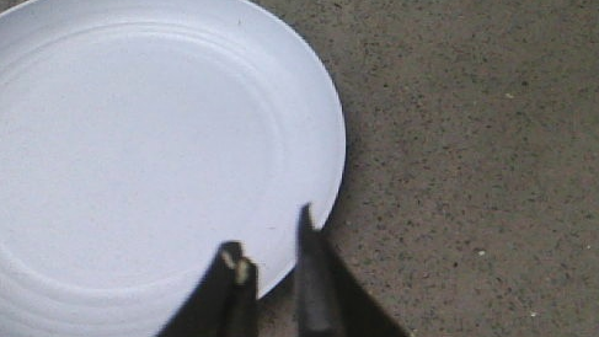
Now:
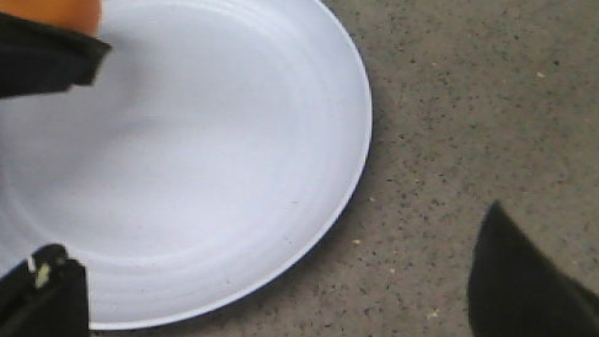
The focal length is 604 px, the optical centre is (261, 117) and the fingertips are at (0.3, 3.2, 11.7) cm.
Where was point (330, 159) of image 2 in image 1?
[306, 185]
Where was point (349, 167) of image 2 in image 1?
[324, 193]
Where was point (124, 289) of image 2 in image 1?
[104, 321]
